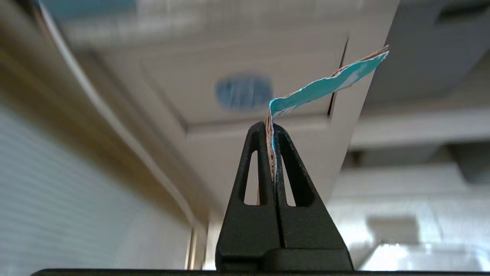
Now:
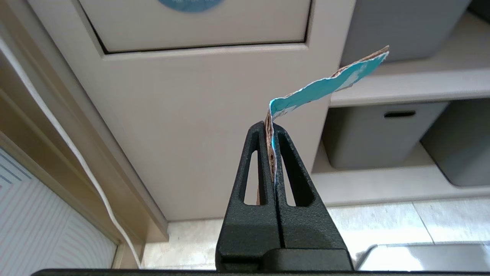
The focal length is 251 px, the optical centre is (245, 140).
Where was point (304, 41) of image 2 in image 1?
[328, 113]
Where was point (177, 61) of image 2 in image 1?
[236, 131]
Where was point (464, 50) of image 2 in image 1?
[482, 81]
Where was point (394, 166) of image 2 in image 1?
[415, 163]
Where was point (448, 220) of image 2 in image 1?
[459, 212]
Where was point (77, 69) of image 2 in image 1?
[170, 138]
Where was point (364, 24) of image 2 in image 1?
[381, 81]
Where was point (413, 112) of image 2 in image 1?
hidden
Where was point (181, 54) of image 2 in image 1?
[239, 127]
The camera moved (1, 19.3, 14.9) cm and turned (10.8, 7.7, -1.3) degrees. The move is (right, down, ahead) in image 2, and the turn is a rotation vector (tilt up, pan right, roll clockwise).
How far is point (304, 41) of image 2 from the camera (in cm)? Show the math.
Same point in image 1: (328, 113)
Lens distortion: small
Without the rotation = (328, 113) rotated by (-10.8, -7.7, 1.3) degrees = (292, 162)
Disparity in y = 162 - 41 = 121 px
Pixels from centre = 162 - 140 = 22 px
Depth = (focal length * move down - pixels from centre * move ahead) / disparity = (251 * 19.3 - 22 * 14.9) / 121 = (4844.3 - 327.8) / 121 = 4516.5 / 121 = 37.3 cm
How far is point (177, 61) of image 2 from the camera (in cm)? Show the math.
Same point in image 1: (236, 131)
Lens distortion: small
Without the rotation = (236, 131) rotated by (-10.8, -7.7, 1.3) degrees = (201, 178)
Disparity in y = 178 - 61 = 117 px
Pixels from centre = 178 - 140 = 38 px
Depth = (focal length * move down - pixels from centre * move ahead) / disparity = (251 * 19.3 - 38 * 14.9) / 117 = (4844.3 - 566.2) / 117 = 4278.1 / 117 = 36.6 cm
